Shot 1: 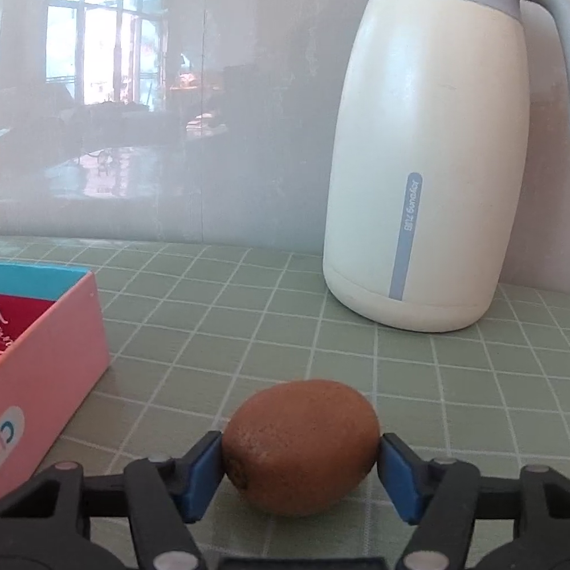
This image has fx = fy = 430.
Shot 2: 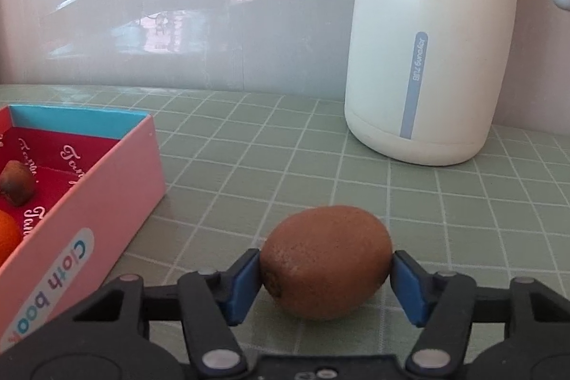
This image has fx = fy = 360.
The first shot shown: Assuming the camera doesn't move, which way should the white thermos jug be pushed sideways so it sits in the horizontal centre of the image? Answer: left
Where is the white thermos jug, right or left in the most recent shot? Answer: right
